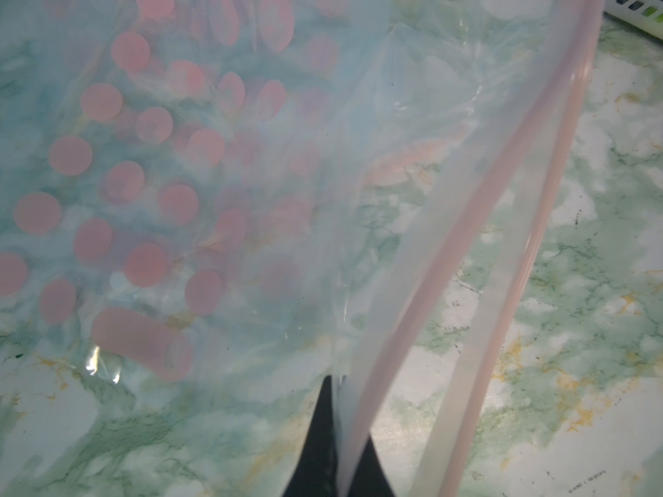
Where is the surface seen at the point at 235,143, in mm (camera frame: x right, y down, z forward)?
(-70, -73, 200)

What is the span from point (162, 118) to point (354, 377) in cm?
22.0

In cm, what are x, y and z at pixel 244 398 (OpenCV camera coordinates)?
(-5.6, 9.0, 18.5)

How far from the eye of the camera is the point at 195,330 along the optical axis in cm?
18.7

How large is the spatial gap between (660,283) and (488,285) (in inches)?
5.13

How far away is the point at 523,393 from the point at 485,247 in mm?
95

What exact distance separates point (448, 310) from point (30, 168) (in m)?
0.308

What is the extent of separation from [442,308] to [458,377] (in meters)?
0.043

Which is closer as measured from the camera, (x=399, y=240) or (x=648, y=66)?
(x=399, y=240)

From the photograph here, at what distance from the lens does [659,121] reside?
21.8cm

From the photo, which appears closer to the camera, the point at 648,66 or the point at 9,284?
the point at 9,284

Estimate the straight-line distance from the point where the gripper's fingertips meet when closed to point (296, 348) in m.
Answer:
0.096

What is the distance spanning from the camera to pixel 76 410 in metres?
0.180

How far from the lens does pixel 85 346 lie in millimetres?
184

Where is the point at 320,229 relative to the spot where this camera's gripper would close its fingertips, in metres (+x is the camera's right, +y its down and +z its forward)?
(-0.008, -0.059, 0.099)

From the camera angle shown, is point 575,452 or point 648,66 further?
point 648,66

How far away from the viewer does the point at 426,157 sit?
8.11 inches

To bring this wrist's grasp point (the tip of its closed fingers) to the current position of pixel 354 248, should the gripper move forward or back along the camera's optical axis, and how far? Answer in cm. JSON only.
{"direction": "forward", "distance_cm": 9.9}

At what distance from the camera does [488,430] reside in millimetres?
189

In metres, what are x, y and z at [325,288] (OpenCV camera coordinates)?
(-0.004, 0.025, 0.194)

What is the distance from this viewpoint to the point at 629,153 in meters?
0.214

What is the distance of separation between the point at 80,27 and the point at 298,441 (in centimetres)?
32.3

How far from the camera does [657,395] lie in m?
0.195

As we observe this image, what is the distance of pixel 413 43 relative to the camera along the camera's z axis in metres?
0.215

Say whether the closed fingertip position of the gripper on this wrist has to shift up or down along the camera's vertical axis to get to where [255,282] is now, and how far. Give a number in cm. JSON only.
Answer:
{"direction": "up", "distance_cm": 2.4}
